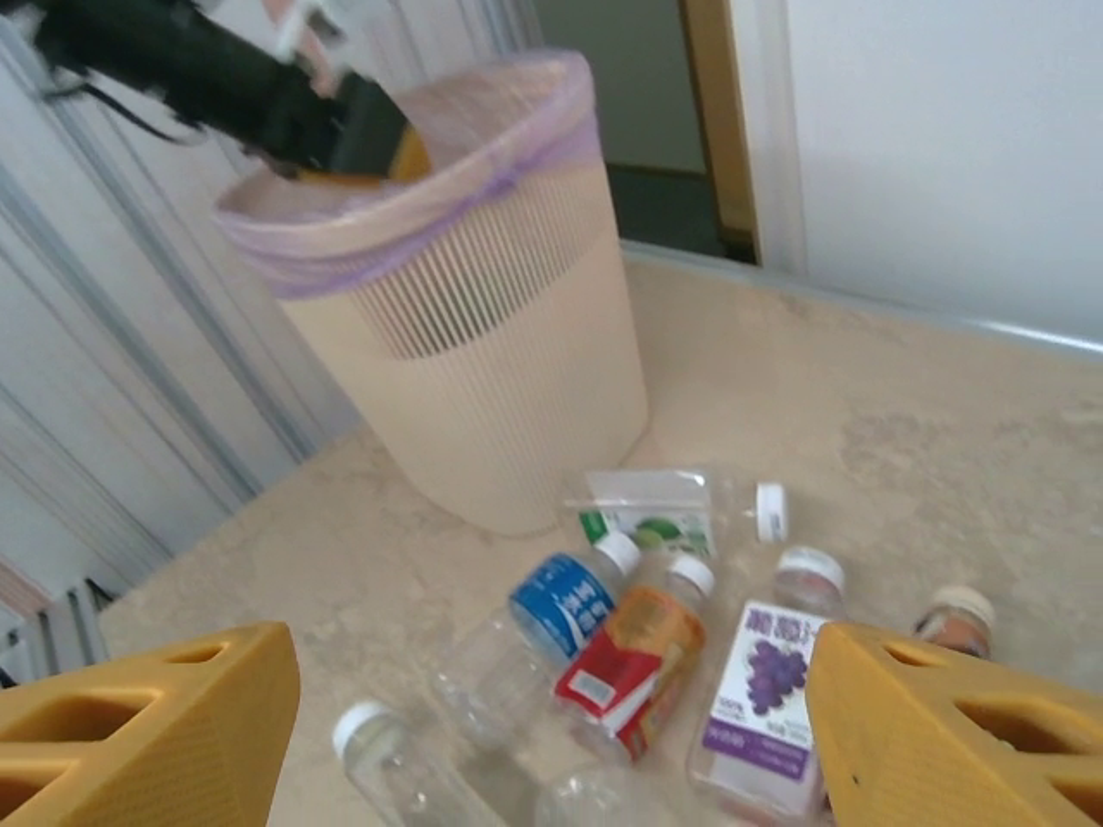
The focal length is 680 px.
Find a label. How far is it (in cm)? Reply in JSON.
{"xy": [626, 681], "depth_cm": 37.8}
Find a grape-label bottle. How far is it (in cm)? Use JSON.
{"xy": [752, 757], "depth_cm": 34.3}
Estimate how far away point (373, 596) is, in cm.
56.3
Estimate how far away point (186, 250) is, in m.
0.669
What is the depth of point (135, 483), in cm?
70.7
